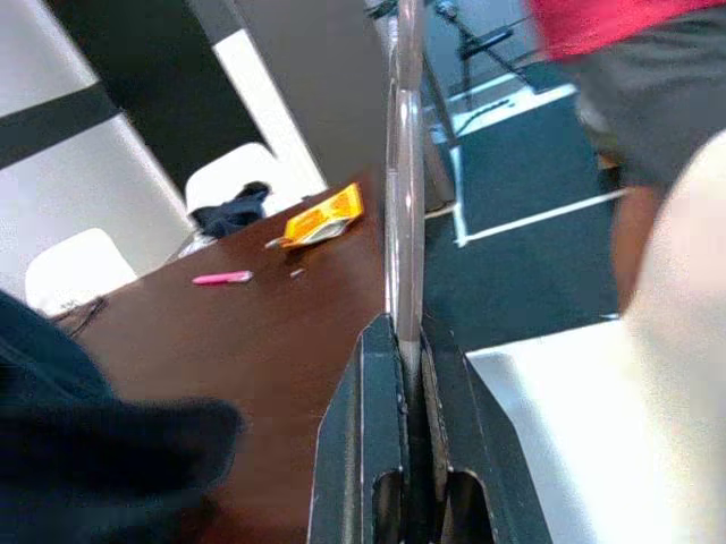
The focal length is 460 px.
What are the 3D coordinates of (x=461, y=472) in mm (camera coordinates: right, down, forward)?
(14, 29, 64)

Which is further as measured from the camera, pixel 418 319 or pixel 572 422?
pixel 572 422

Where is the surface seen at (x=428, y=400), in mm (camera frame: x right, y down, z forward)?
(11, 22, 75)

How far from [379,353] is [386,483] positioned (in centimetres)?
2.6

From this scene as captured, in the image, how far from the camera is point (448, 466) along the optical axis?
6.5 cm

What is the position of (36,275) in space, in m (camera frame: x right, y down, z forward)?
(-0.755, 0.018, 1.059)

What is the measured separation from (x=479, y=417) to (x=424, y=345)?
0.017 meters

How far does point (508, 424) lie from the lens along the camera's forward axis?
0.076m

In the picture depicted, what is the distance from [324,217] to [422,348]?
23.06 inches

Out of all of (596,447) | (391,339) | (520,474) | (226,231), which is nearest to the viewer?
(520,474)

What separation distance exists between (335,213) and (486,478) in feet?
1.957

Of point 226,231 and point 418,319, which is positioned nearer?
point 418,319

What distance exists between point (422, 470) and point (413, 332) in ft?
0.078

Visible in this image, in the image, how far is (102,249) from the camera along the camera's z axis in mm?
1014

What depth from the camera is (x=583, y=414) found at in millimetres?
579

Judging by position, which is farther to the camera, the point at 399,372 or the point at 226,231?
the point at 226,231

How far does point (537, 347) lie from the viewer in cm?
70.1

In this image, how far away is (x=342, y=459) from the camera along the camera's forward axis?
0.068 meters

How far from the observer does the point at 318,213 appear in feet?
2.274

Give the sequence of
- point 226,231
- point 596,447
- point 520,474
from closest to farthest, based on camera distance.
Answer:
1. point 520,474
2. point 596,447
3. point 226,231

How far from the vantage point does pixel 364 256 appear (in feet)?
1.742

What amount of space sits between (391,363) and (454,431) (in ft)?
0.056

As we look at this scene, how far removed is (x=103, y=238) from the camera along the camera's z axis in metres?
1.015
